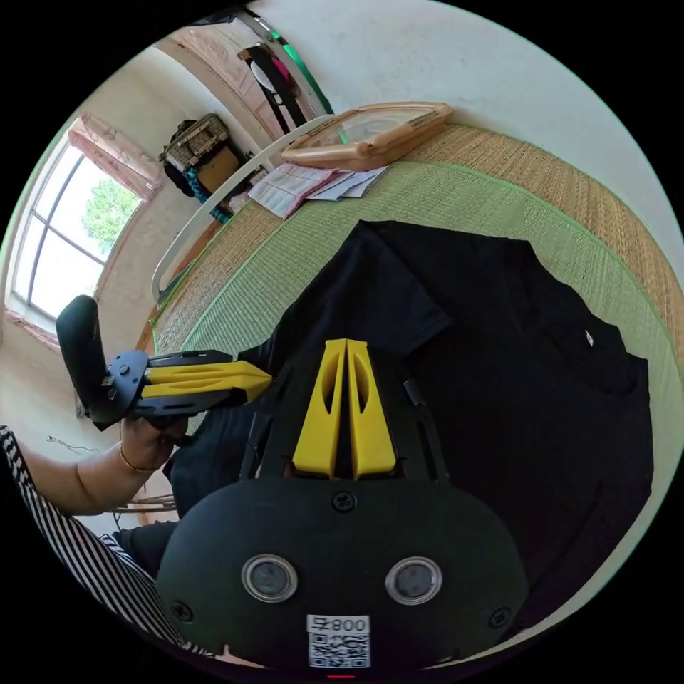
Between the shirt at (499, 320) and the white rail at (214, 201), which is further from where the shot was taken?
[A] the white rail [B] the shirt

A

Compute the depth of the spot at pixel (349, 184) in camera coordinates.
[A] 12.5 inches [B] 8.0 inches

A

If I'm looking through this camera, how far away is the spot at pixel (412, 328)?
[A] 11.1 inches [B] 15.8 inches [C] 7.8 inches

C

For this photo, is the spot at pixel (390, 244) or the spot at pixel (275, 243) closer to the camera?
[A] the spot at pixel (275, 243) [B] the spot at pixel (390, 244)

B

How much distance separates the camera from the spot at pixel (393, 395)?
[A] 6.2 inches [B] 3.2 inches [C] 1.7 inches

B

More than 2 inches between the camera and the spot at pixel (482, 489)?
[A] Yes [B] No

A

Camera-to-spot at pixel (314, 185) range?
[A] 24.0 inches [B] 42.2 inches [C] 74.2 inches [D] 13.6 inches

D

